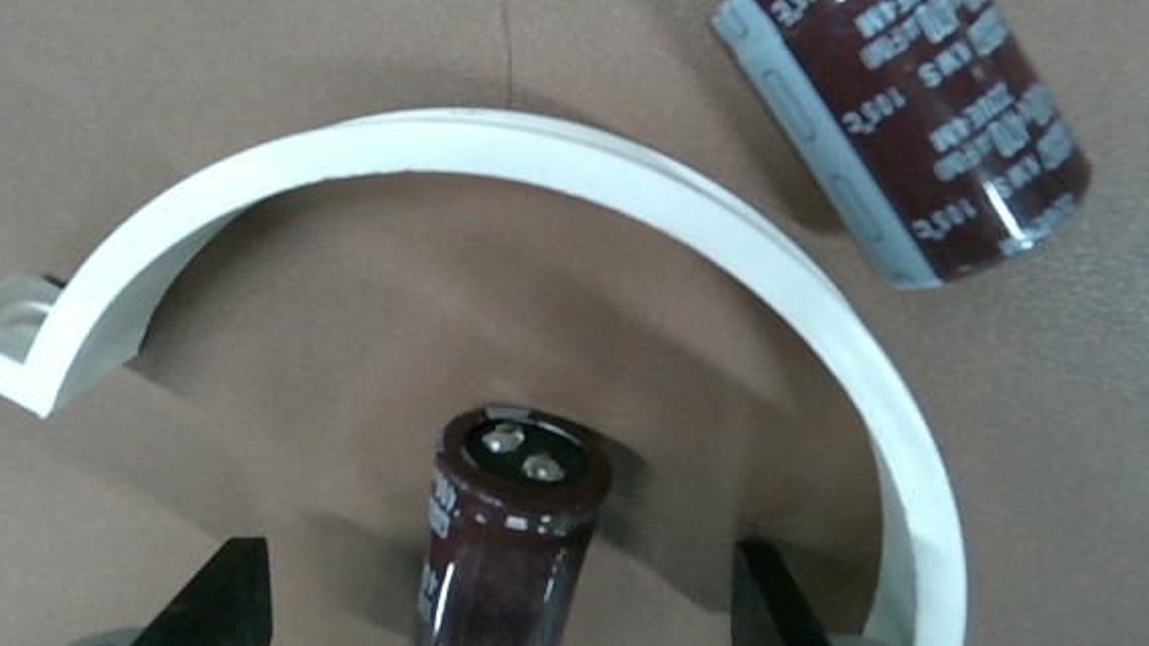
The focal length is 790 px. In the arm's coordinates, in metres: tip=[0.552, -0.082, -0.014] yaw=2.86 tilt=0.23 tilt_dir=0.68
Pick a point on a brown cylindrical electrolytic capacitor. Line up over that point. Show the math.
Brown cylindrical electrolytic capacitor: pixel (500, 586)
Where the gripper would land: (501, 584)
Error right in the picture ≈ 0.008 m
Error up in the picture ≈ 0.024 m
Picture right, in the arm's axes = (cos(yaw), sin(yaw)) = (cos(2.86), sin(2.86)) = (-0.961, 0.278)
Picture up, in the arm's axes = (-sin(yaw), cos(yaw)) = (-0.278, -0.961)
Move = error right × picture right + error up × picture up = 0.008 × (-0.961, 0.278) + 0.024 × (-0.278, -0.961) = (-0.014, -0.021) m
Target = tip + move = (0.552, -0.082) + (-0.014, -0.021) = (0.538, -0.103) m
Distance to move = √((-0.014)² + (-0.021)²) = 0.025 m
Already lined up (within 0.02 m)? 0.025 ≥ 0.02, so no
